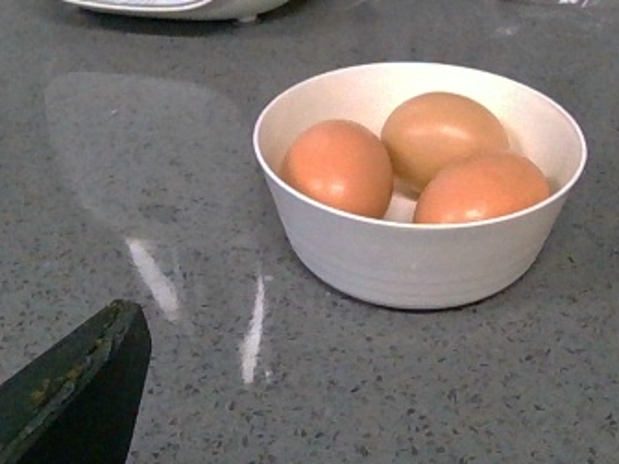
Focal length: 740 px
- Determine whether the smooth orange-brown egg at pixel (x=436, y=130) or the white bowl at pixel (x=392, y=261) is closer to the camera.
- Going with the white bowl.
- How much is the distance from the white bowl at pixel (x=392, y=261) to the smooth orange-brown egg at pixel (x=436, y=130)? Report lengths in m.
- roughly 0.070 m
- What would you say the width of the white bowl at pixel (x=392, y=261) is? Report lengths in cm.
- 10.3 cm or so.
